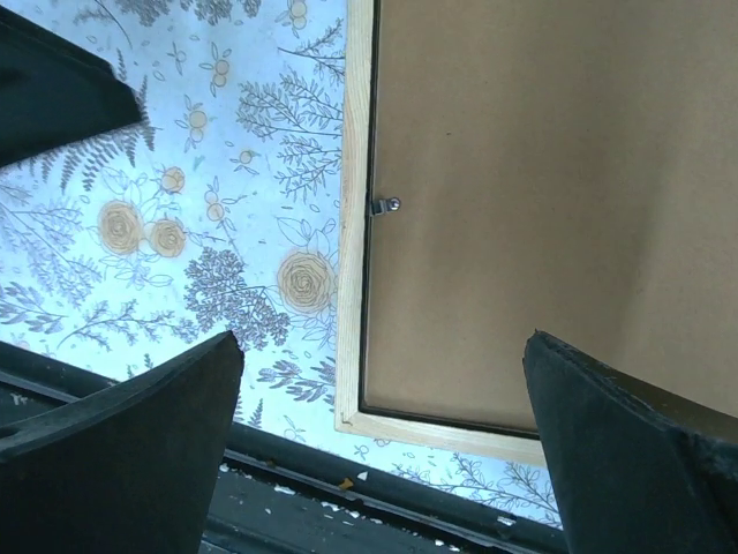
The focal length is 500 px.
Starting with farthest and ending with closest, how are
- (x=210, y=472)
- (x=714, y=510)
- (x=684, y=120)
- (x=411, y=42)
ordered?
1. (x=411, y=42)
2. (x=684, y=120)
3. (x=210, y=472)
4. (x=714, y=510)

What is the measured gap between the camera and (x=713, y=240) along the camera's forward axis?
23.7 cm

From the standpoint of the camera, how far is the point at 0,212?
390mm

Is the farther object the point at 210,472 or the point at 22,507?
the point at 210,472

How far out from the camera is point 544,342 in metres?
0.131

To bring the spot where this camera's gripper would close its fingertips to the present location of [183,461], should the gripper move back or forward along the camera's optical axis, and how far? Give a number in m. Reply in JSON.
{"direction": "back", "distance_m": 0.041}

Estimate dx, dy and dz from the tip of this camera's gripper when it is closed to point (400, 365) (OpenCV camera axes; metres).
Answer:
(0.015, 0.032, 0.145)

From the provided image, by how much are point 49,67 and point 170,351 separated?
235 mm

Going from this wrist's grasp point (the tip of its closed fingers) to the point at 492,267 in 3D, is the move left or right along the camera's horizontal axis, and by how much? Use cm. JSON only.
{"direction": "right", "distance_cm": 6.4}

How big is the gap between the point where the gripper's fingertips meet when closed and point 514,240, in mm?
144

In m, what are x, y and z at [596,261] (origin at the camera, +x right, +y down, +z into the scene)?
(0.118, -0.008, 0.253)

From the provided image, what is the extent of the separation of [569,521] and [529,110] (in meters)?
0.209

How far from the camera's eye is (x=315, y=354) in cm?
32.2

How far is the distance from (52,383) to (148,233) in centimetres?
15.7

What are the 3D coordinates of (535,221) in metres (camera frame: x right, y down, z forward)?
(0.088, -0.030, 0.261)

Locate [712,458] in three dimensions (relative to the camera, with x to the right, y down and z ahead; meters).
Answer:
(0.044, 0.023, 0.062)

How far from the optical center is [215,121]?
325 mm

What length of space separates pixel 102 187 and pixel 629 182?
0.339m

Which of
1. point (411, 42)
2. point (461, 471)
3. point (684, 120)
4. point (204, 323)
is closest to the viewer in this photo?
point (684, 120)

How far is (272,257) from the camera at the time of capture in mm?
323

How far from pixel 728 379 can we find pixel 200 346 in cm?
25.1

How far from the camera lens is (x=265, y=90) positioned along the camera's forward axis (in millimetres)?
311

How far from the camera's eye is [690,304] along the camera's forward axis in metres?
0.242

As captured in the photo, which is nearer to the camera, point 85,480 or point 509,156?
point 85,480

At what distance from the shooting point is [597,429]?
97 mm

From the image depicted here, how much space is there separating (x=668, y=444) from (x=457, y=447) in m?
0.222

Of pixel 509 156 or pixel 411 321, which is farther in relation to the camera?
pixel 411 321
